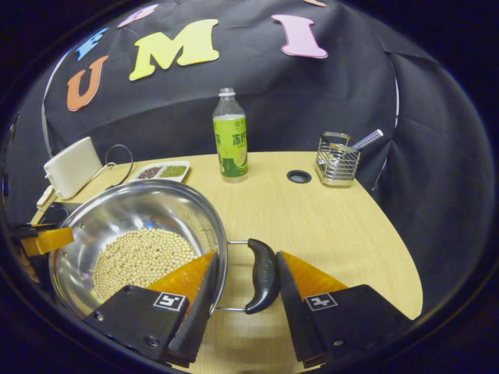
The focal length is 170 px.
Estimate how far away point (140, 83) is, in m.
0.409
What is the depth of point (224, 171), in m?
0.347
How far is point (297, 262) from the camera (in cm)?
12.3
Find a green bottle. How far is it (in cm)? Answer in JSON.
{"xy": [228, 113], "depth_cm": 27.4}
